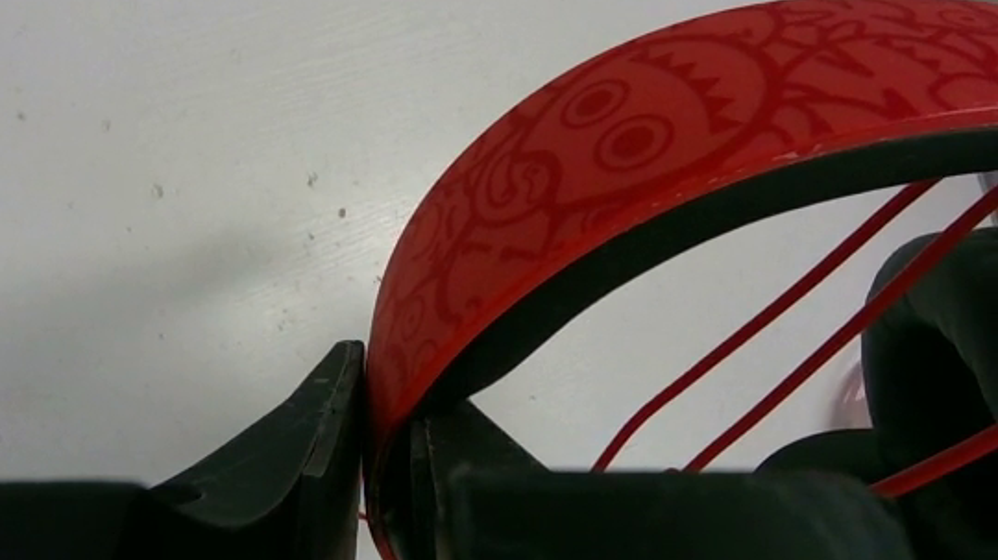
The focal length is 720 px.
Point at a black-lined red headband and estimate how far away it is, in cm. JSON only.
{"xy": [725, 121], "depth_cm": 8.4}
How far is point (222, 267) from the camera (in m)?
0.417
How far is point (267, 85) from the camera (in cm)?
43.1
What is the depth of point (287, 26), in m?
0.436
